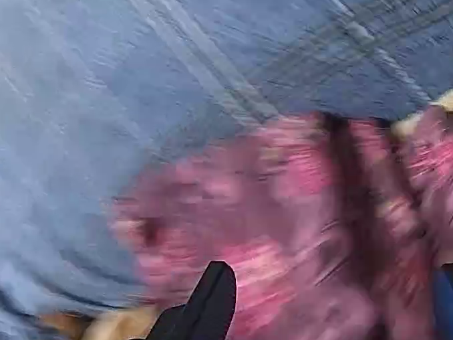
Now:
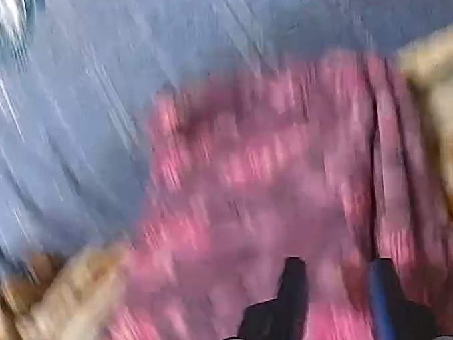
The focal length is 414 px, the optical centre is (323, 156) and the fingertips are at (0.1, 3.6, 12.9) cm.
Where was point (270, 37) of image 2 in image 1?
[266, 91]
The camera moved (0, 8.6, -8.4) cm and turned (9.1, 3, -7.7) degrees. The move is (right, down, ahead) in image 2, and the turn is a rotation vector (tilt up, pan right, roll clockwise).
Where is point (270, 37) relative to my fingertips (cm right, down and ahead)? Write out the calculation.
In image 1: (266, 91)
Lens distortion: small
Corrected for the turn = (266, 91) rotated by (-9.1, -3, 7.7) degrees = (249, 148)
Shift in y = 148 − 37 = 111 px
Pixels from centre = 148 − 156 = -8 px
Depth = (focal length × move down − pixels from centre × move ahead) ÷ shift = (414 × 8.6 − (-8) × (-8.4)) ÷ 111 = (3560.4 − 67.2) ÷ 111 = 3493.2 ÷ 111 = 31.5 cm
Right of the camera ≈ -4.2 cm
Down from the camera ≈ -9.4 cm
From the fingertips = (right, down, depth) − fingertips = (-4.2, -9.4, 31.5) − (0.1, 3.6, 12.9) = (-4.3, -13.0, 18.6) cm
If I closed now, would that point be between the fingertips? no
